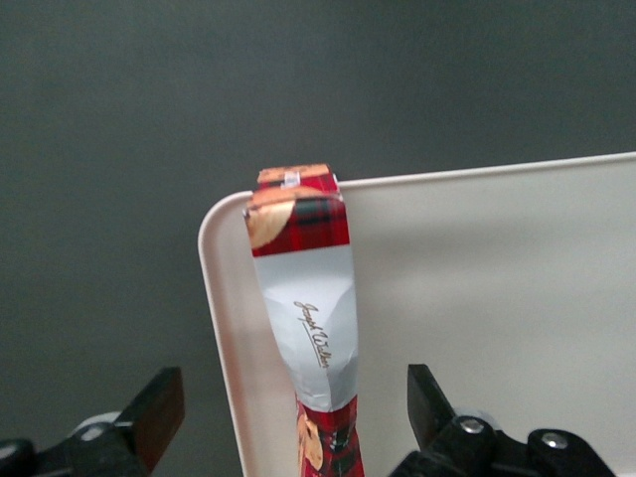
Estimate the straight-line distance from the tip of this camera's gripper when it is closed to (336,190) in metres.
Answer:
0.078

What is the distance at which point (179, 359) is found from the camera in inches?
10.67

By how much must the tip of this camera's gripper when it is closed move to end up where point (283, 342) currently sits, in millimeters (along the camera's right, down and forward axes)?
(-4, -10, 0)

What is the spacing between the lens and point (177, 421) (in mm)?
143

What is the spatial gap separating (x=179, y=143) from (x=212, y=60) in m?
0.052

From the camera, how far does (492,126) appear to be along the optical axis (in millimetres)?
236

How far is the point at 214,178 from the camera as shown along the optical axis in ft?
0.787

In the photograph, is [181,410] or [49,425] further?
[49,425]

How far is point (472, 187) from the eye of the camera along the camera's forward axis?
9.61 inches

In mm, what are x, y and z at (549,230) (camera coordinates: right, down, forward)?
(151, -9, 253)

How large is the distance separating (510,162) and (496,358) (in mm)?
138

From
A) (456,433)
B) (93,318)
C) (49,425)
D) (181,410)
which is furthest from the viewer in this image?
(49,425)

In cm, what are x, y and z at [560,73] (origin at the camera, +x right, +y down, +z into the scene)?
(14.4, -10.2, 23.0)

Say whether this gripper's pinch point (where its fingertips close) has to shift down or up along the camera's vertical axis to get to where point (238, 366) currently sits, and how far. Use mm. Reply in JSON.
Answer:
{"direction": "down", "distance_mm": 34}

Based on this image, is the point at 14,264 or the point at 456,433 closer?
the point at 456,433

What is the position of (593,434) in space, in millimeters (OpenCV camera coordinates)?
(210, 147, 296)

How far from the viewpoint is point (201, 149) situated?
0.235 m

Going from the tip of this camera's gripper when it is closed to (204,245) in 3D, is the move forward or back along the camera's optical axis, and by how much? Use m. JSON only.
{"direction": "forward", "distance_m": 0.079}

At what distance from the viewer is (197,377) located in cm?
27.5

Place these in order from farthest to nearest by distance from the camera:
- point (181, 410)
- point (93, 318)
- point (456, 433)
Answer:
point (93, 318)
point (181, 410)
point (456, 433)

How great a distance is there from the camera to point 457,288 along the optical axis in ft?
0.859

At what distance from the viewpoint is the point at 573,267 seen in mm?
260

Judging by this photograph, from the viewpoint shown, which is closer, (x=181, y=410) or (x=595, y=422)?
(x=181, y=410)

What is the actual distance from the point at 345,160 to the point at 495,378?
0.192 m

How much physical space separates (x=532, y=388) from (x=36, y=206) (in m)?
0.363

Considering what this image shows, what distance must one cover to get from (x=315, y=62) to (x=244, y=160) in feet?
0.234

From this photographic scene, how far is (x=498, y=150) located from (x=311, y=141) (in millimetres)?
117
